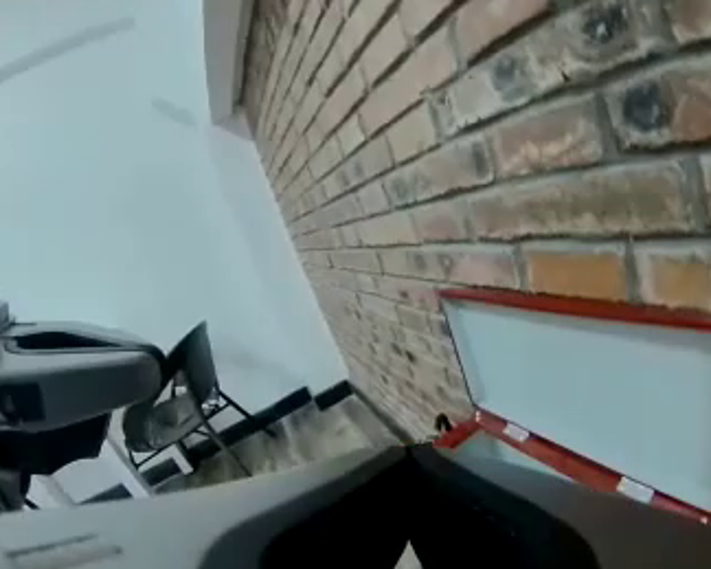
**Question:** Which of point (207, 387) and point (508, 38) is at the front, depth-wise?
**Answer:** point (508, 38)

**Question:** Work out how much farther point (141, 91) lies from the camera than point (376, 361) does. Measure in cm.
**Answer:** 28.4 centimeters

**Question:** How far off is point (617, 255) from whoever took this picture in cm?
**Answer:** 21.2 centimeters

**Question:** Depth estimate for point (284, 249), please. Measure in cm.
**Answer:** 150.2 centimeters

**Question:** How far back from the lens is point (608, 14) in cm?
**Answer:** 14.0 centimeters

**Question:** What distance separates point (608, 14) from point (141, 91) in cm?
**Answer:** 179.3 centimeters

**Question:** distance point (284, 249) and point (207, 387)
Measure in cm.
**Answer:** 66.3 centimeters

